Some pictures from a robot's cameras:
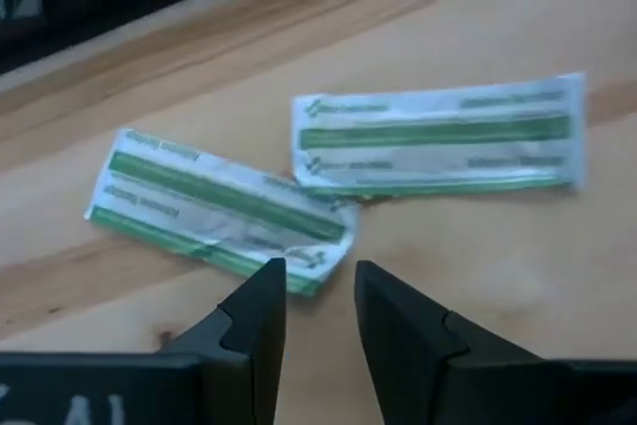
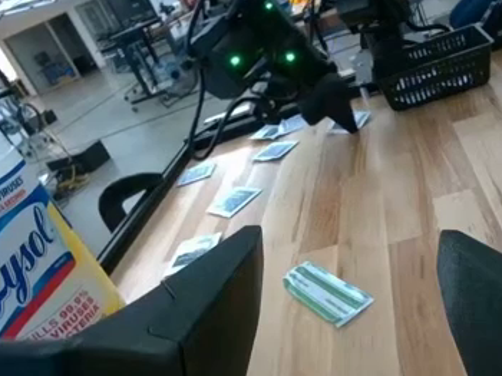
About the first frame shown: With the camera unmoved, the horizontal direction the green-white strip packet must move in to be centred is right.
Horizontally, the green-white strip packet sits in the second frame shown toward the right.
